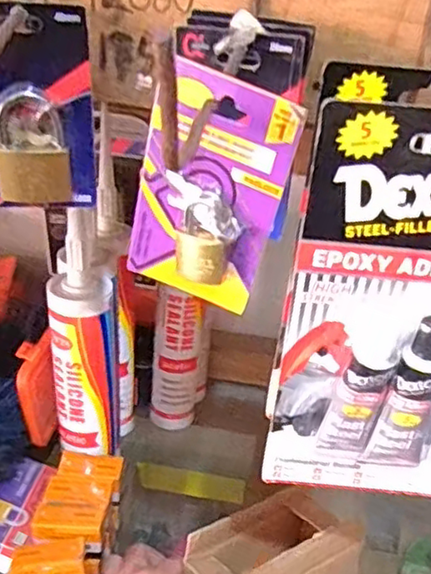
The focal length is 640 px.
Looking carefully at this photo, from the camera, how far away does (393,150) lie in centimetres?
23.0

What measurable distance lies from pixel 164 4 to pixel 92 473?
353 millimetres

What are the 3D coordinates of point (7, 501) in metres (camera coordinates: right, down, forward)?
(-0.167, 0.172, 0.498)

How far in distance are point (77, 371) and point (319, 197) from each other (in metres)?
0.311

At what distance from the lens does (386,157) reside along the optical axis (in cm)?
23.2

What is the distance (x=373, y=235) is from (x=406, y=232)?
0.012 m

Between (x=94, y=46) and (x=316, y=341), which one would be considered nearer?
(x=316, y=341)

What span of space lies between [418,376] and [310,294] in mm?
55

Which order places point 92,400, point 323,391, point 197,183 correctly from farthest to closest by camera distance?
1. point 92,400
2. point 323,391
3. point 197,183

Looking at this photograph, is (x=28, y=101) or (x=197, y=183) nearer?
(x=197, y=183)

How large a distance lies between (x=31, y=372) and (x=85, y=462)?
87mm

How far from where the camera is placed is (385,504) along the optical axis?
758 mm

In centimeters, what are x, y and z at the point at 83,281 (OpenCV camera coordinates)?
(-9.5, -0.2, 47.4)

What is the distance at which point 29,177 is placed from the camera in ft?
1.061

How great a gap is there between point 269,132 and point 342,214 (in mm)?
39

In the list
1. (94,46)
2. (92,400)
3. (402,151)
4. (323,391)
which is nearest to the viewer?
(402,151)

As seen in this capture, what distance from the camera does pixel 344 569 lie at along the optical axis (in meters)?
0.470

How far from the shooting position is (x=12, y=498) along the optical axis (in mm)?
503

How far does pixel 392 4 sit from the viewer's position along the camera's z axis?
296mm

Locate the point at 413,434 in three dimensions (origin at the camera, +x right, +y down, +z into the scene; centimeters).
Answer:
(8.7, 6.5, 27.7)

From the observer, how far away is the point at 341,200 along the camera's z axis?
240mm

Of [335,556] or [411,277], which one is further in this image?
[335,556]

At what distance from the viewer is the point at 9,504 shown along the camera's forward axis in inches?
19.34
